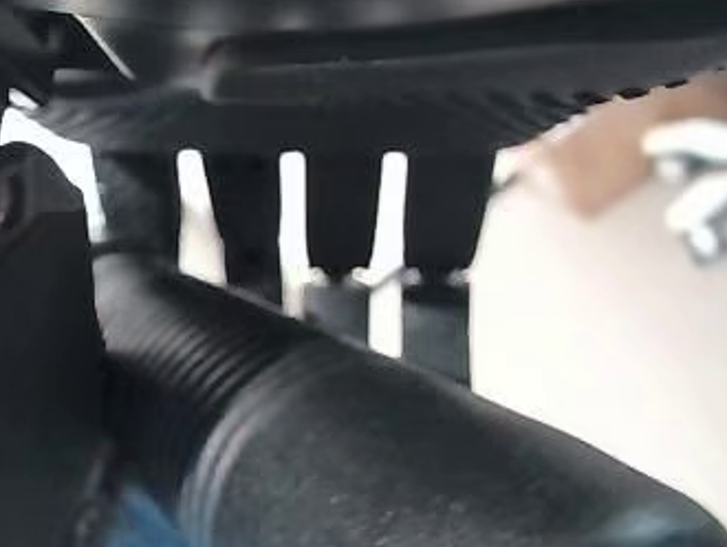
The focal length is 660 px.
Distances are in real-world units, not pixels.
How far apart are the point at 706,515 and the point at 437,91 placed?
51mm

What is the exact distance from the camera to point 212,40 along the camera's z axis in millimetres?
62

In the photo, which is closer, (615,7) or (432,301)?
(615,7)

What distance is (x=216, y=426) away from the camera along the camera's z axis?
72 millimetres

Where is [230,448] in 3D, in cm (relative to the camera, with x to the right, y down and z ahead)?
(-1.5, 1.9, 7.0)

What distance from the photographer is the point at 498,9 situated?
0.06 m

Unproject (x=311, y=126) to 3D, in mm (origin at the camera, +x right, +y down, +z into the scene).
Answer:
(-7, -18, 84)

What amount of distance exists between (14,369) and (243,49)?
3.8 centimetres

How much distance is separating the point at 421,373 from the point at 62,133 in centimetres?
5.3

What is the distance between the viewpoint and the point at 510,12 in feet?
0.21

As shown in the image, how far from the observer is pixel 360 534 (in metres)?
0.06

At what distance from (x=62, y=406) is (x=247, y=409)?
0.02 metres

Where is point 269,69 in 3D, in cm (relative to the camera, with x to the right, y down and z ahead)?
(-0.9, -1.9, 6.6)

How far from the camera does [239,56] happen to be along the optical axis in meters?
0.06

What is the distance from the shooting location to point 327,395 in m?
0.07

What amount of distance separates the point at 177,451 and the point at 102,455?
0.042 feet

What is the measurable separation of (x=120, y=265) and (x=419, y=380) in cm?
5.1

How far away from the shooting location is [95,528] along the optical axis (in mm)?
78

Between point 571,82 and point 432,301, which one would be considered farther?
point 432,301

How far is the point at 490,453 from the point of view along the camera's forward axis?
0.07 meters
